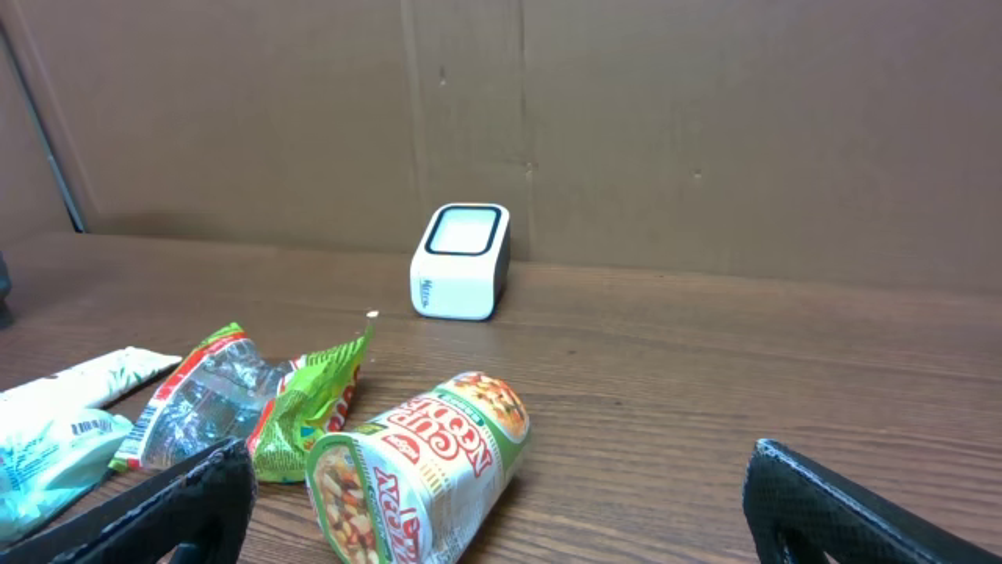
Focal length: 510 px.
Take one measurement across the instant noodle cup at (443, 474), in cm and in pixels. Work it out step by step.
True size ≈ 12.4 cm
Opposite edges: (323, 529), (530, 435)
Size in the image = sqrt((530 - 323)^2 + (529 - 435)^2) = 227 px
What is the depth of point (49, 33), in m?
0.76
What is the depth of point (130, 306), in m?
0.61
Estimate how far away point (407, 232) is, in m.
0.71
